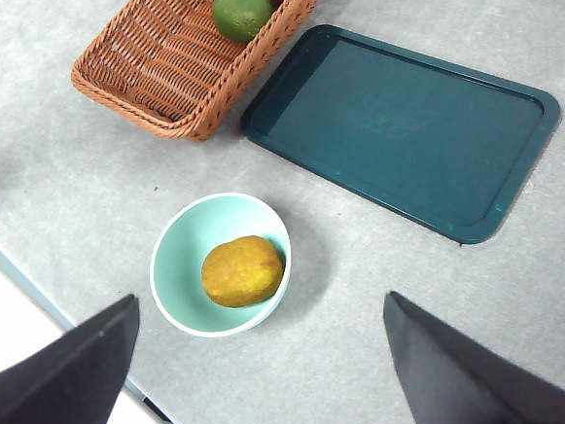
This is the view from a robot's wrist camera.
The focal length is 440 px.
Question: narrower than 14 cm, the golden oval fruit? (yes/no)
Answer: Yes

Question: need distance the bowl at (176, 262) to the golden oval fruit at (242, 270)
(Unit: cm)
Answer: Taking depth into account, the bowl and the golden oval fruit are 6.6 cm apart.

